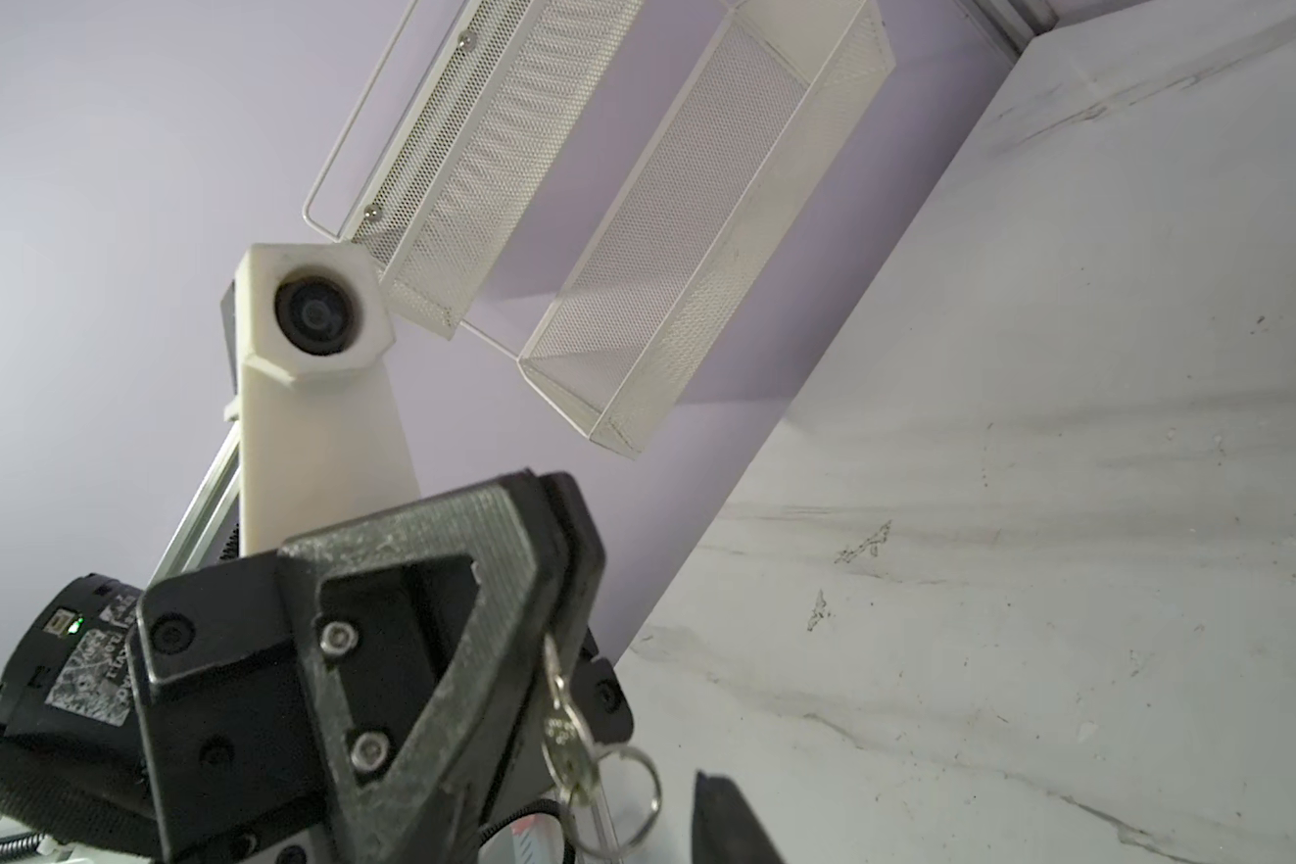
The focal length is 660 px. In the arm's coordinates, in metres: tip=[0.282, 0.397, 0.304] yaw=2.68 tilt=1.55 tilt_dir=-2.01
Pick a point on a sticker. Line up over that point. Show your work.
Sticker: pixel (88, 693)
Where the gripper would land: (577, 816)
Offset right in the image ≈ -0.128 m
Offset up in the image ≈ 0.073 m
Image right, in the arm's axes = (cos(yaw), sin(yaw)) = (cos(2.68), sin(2.68)) = (-0.895, 0.445)
Image up, in the arm's axes = (-sin(yaw), cos(yaw)) = (-0.445, -0.895)
Move = offset right × image right + offset up × image up = -0.128 × (-0.895, 0.445) + 0.073 × (-0.445, -0.895) = (0.082, -0.122) m
Goal = tip + move = (0.282, 0.397) + (0.082, -0.122) = (0.364, 0.275) m
Length of the move = √(0.082² + (-0.122)²) = 0.147 m
Lined up before moving (within 0.02 m)? 0.147 ≥ 0.02, so no
